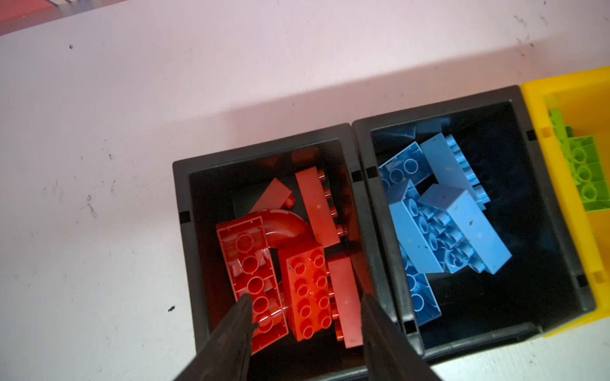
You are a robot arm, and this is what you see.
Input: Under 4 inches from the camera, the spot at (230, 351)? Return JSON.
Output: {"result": true}
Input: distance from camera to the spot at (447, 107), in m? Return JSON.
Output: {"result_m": 0.148}
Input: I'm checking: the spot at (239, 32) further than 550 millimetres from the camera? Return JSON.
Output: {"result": false}
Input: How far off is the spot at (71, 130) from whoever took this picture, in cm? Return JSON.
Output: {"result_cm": 22.1}
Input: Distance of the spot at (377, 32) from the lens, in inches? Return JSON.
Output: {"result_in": 9.3}
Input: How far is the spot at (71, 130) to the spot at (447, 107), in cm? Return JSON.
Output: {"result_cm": 34.9}
